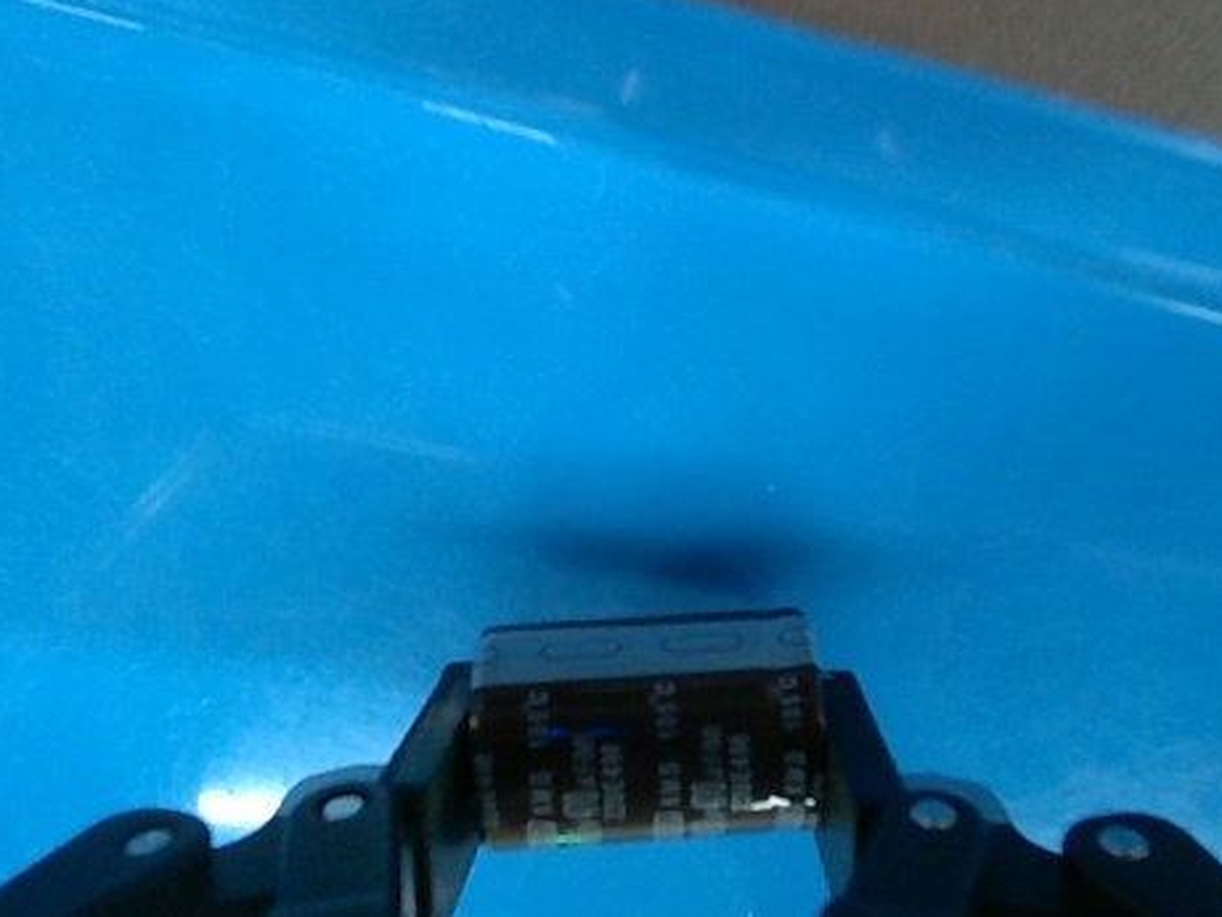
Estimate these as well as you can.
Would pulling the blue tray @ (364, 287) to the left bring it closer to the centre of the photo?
no
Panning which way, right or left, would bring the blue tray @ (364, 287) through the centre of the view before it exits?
left
